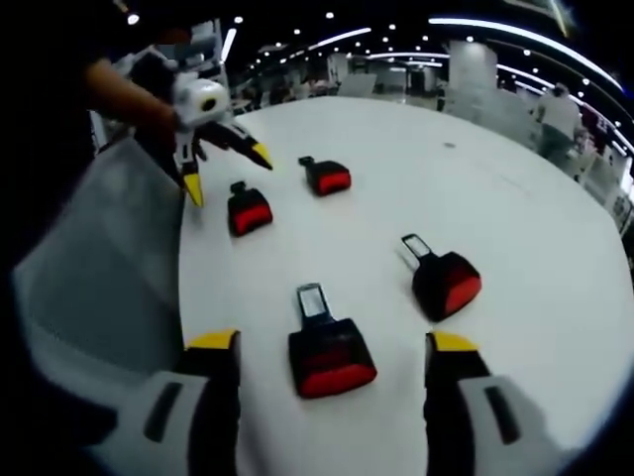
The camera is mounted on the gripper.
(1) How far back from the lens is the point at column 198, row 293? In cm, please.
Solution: approx. 17.9cm
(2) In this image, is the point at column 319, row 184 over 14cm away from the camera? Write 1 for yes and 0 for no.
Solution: 1
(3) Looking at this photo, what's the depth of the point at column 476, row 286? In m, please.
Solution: approx. 0.130m
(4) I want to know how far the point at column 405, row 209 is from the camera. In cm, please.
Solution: approx. 24.5cm
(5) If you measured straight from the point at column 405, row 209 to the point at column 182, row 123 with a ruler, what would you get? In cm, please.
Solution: approx. 32.5cm
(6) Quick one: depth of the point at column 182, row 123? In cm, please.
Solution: approx. 20.5cm
